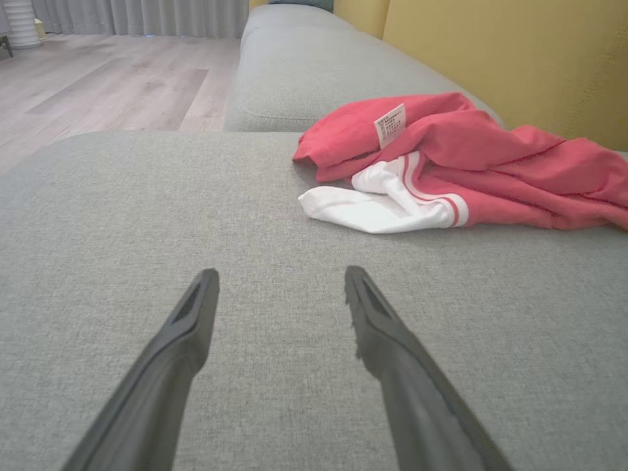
| d(the surface at <486, 393>, the surface at <100, 134>) | 46.0 cm |
| the surface at <103, 331> camera depth | 16.1 cm |
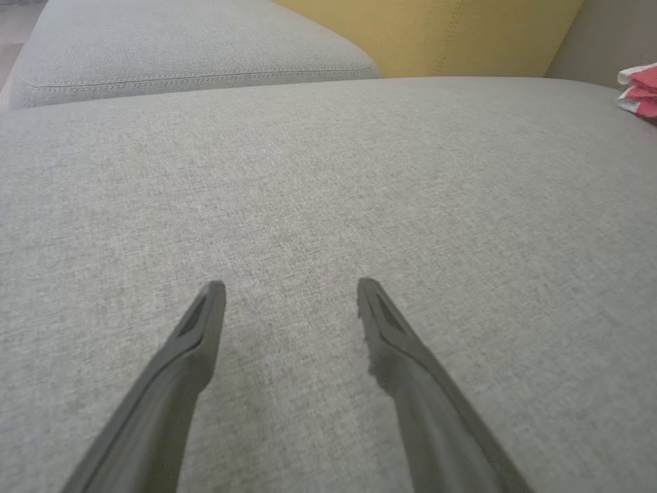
| d(the surface at <236, 286>, the surface at <18, 463>) | 7.5 cm |
| the surface at <313, 470> camera depth | 8.2 cm |
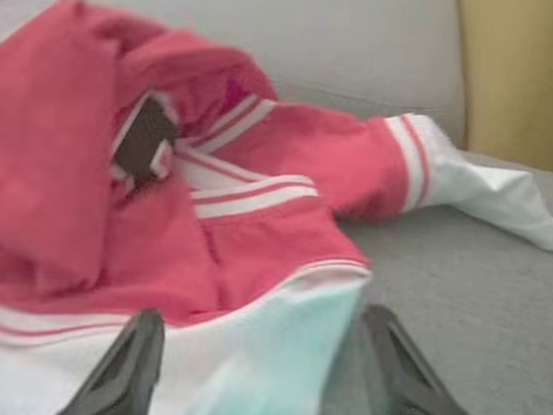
| d(the surface at <530, 106>, the surface at <455, 172>) | 27.5 cm |
| the surface at <295, 382> camera depth | 16.3 cm |
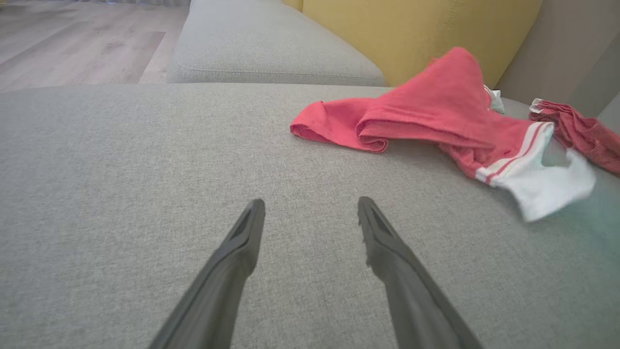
| d(the surface at <544, 88>, the surface at <86, 172>) | 92.0 cm |
| the surface at <480, 107> camera depth | 23.1 cm |
